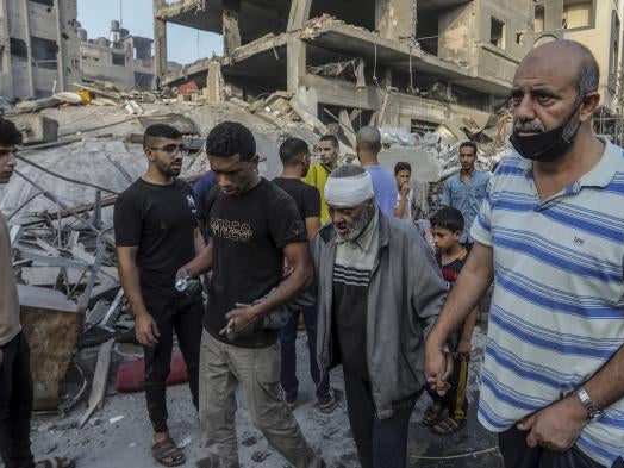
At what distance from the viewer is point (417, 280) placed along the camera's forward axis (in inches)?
83.8

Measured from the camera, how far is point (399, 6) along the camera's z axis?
59.6 ft

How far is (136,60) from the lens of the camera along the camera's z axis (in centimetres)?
4837

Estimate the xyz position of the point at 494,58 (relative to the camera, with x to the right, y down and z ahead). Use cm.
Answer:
(888, -850, 2192)

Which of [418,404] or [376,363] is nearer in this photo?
[376,363]

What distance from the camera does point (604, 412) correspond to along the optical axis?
1.32 metres

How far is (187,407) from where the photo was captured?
12.2ft

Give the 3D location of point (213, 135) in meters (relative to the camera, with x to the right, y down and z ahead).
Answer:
(-0.48, -0.49, 2.32)

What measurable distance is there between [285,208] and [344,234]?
41 cm

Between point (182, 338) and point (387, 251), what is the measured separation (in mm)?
1753

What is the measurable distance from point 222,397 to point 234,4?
68.7 ft

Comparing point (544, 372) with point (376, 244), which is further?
point (376, 244)

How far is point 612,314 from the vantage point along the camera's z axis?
128 cm

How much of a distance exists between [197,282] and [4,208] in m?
4.79

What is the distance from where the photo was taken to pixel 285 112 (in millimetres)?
15382

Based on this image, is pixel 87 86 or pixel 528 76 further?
pixel 87 86

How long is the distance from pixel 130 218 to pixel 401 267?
5.66ft

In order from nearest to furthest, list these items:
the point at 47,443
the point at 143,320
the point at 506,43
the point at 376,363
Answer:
the point at 376,363 → the point at 143,320 → the point at 47,443 → the point at 506,43

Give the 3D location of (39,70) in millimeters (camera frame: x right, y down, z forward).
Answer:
(-16801, -10110, 29755)

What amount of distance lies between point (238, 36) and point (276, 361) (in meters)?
20.6

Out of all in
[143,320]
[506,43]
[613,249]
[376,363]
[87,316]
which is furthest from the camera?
[506,43]

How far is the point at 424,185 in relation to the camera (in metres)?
9.67

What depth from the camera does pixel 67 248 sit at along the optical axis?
516cm
